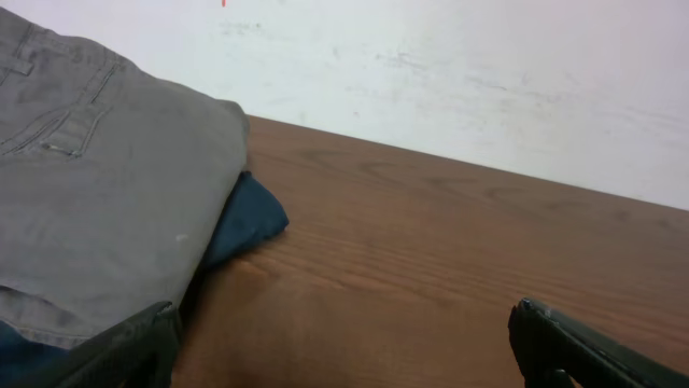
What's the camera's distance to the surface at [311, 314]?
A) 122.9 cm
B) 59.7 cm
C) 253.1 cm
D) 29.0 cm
D) 29.0 cm
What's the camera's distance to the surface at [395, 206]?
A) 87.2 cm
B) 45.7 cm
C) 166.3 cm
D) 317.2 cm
B) 45.7 cm
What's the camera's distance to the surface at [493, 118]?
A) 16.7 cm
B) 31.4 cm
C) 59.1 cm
C) 59.1 cm
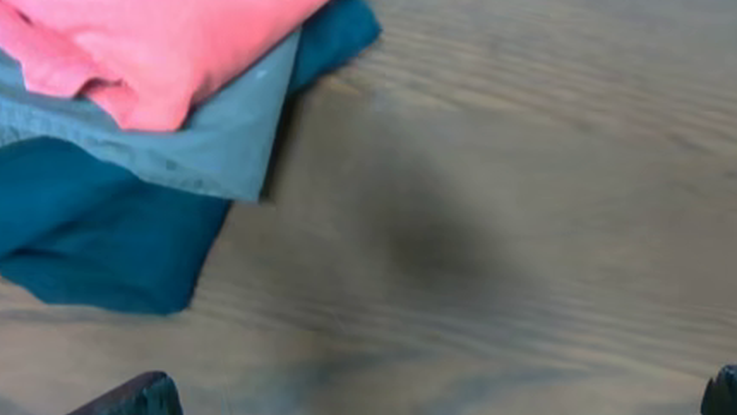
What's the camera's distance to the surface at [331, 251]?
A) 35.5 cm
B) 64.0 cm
A) 35.5 cm
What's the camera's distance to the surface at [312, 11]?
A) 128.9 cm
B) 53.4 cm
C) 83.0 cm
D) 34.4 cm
D) 34.4 cm
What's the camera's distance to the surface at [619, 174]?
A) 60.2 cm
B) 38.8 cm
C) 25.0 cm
B) 38.8 cm
